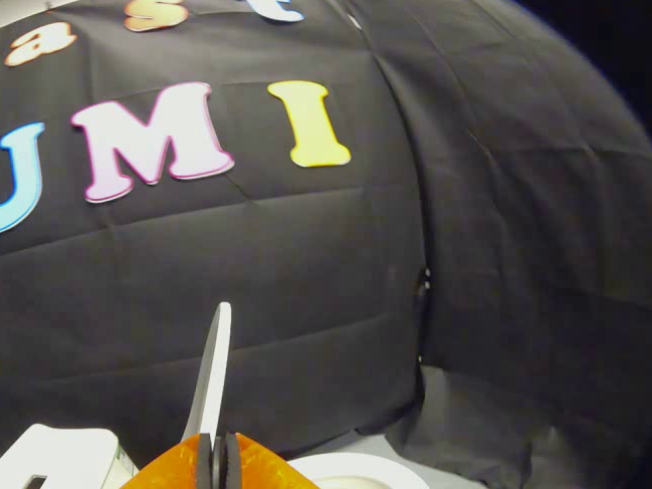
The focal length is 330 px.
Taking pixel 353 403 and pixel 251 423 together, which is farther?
pixel 353 403

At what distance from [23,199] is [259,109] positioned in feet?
2.10

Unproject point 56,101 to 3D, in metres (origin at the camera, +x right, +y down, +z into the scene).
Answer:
(-0.631, -0.488, 0.576)

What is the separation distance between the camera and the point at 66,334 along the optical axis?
56.6 centimetres

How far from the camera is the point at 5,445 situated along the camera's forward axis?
1.455ft

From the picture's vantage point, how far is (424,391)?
3.301 feet

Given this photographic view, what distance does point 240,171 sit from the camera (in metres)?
0.74

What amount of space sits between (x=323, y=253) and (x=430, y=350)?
21.89 inches

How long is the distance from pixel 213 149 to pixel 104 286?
45.1cm

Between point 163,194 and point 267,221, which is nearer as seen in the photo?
point 163,194

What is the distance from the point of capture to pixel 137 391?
624 mm

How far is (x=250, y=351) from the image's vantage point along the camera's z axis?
0.73 metres

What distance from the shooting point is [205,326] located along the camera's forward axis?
0.69 m

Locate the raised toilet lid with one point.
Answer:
[211, 369]

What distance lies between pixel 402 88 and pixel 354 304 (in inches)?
29.96

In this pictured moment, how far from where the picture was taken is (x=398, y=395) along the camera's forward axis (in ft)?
3.24

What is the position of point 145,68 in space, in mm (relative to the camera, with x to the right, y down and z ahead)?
(-409, -571, 668)
